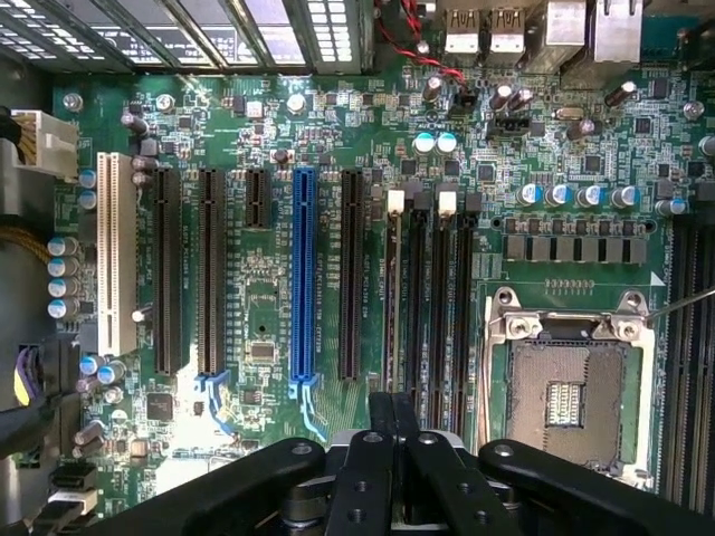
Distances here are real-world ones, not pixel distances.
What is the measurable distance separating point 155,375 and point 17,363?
5.2 cm

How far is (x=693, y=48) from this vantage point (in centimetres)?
18.3

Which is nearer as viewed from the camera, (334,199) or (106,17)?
(106,17)

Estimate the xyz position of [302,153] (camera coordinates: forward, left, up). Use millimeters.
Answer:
(194, 24, 53)

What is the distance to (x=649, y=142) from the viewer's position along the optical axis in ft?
0.617

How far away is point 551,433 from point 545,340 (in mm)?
42

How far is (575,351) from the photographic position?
7.54 inches

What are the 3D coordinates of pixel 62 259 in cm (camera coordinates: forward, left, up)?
(19.1, 12.9, 0.6)

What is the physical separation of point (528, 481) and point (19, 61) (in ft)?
0.784

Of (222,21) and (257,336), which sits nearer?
(222,21)

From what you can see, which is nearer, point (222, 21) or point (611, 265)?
point (222, 21)

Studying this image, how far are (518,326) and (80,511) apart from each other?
0.213 meters

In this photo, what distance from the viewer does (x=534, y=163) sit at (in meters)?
0.190

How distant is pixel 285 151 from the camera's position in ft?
0.631

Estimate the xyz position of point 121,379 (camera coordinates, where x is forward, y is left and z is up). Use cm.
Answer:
(20.1, 10.9, -4.9)

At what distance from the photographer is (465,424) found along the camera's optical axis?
7.66 inches

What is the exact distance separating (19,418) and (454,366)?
0.533 ft

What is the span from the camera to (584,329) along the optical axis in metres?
0.191

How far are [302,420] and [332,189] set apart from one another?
0.345 ft

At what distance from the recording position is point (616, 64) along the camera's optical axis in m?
0.161

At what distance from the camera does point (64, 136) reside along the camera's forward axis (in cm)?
18.7
